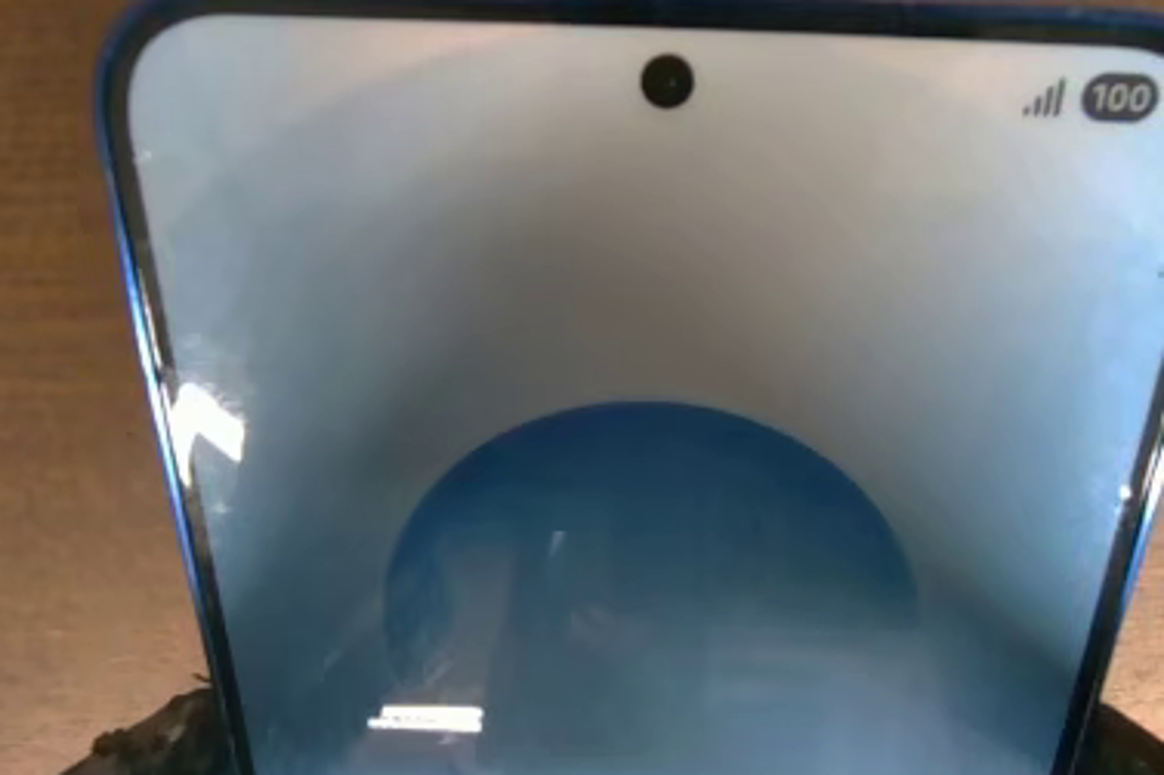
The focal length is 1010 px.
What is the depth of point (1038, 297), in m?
0.068
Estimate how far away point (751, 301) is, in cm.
7.0
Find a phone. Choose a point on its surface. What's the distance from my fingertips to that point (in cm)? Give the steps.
Where the fingertips would meet: pixel (662, 753), depth ≈ 9.5 cm
Phone: pixel (674, 297), depth ≈ 7.0 cm
Ahead = object depth − fingertip depth = 7.0 − 9.5 = -2.5 cm
Right of the fingertips ≈ 0.1 cm
Down from the fingertips ≈ -4.1 cm
Total distance = √(ahead² + right² + down²) = √((-2.5)² + 0.1² + (-4.1)²) = 4.8 cm
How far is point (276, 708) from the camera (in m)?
0.085
